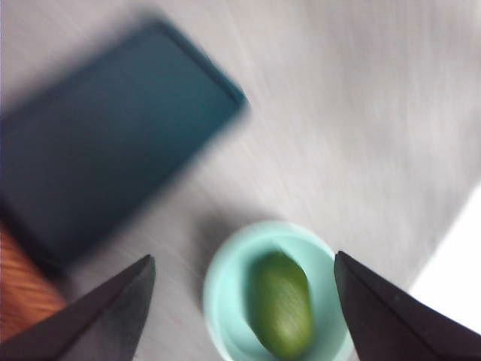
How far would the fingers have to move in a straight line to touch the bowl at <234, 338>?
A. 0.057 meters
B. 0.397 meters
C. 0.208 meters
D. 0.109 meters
C.
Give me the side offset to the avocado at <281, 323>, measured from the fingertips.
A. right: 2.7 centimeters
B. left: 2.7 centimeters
A.
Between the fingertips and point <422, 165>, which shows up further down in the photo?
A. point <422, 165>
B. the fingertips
B.
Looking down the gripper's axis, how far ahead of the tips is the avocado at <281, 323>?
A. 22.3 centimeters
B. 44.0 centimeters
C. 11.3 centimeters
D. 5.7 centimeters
C.
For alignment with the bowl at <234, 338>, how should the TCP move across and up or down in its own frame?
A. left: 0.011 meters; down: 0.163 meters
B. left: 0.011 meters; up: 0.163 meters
A.
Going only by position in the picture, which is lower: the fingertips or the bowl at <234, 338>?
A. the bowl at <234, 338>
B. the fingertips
A.
